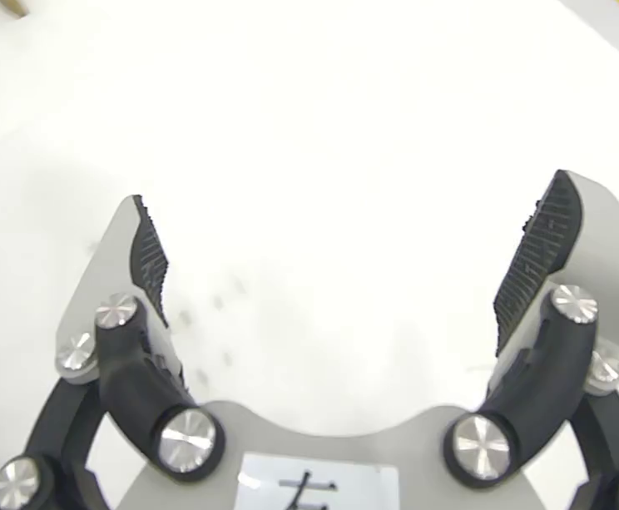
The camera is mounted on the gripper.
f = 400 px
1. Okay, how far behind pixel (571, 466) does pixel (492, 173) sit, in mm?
With pixel (571, 466) set to zero depth, pixel (492, 173) sits at 40 millimetres.
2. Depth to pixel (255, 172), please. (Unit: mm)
Pixel (255, 172) is at a depth of 236 millimetres.
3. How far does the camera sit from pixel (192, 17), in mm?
The camera's distance to pixel (192, 17) comes out to 268 millimetres.
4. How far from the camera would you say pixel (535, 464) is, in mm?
The camera sees pixel (535, 464) at a depth of 205 millimetres.
